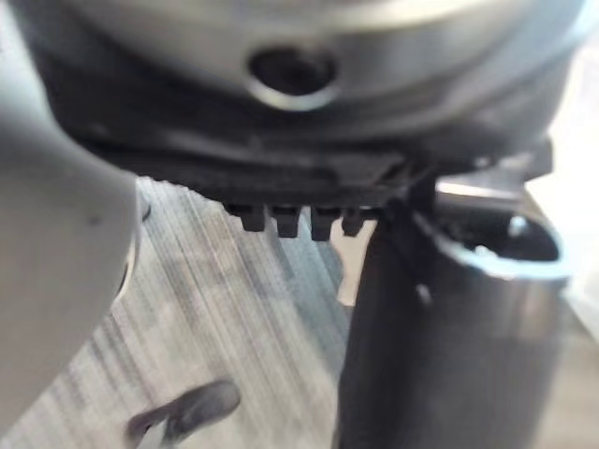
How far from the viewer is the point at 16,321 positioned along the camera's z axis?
0.464 feet

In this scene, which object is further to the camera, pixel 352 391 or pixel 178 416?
pixel 178 416

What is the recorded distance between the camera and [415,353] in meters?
0.050

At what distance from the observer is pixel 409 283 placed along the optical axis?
0.050 metres

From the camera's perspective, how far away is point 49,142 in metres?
0.146

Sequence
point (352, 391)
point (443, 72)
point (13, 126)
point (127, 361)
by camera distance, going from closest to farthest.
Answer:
point (443, 72)
point (352, 391)
point (13, 126)
point (127, 361)

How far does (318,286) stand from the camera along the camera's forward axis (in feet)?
2.232

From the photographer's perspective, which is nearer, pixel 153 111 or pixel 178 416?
pixel 153 111

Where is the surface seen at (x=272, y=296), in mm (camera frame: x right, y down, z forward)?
(-91, 131, 643)

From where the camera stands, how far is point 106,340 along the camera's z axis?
1.767 ft

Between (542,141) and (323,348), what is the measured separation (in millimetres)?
694

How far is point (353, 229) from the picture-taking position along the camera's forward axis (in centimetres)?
11.6

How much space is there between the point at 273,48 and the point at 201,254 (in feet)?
1.960

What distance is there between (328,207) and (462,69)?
4.6 cm

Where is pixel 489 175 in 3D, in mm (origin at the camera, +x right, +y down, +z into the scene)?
(30, -11, 47)

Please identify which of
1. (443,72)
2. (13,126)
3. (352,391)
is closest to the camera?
(443,72)

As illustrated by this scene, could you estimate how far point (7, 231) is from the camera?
0.128 m

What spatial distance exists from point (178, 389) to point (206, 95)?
68.7 centimetres

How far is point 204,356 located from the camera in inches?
23.49

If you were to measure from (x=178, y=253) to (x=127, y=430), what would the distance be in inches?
14.41

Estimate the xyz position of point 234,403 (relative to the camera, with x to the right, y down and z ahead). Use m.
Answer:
(-0.171, 0.361, 0.614)

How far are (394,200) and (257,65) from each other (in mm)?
33

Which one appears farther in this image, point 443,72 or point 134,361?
point 134,361
